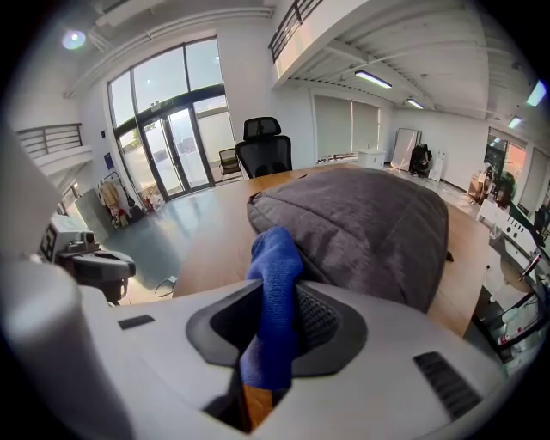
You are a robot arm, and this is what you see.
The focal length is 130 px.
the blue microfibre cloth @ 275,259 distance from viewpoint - 11.0 centimetres.
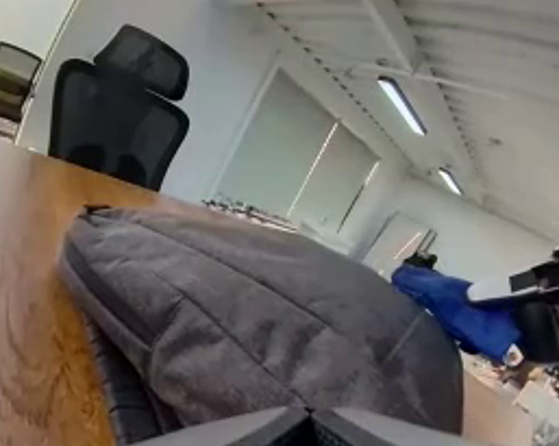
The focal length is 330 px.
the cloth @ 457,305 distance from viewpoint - 32.7 centimetres.
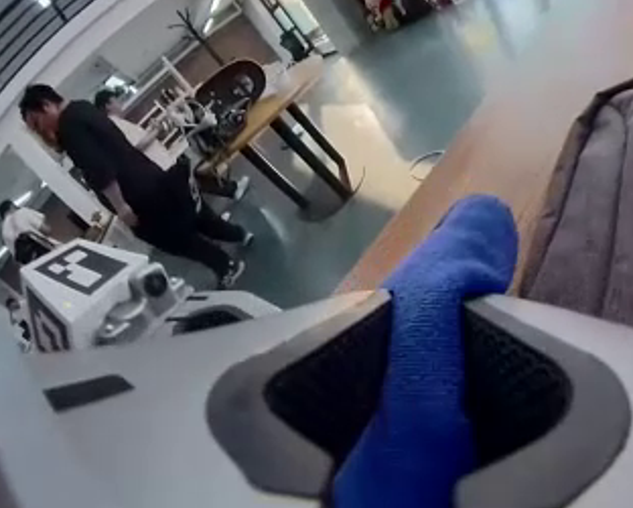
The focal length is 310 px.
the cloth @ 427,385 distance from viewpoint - 9.9 centimetres.
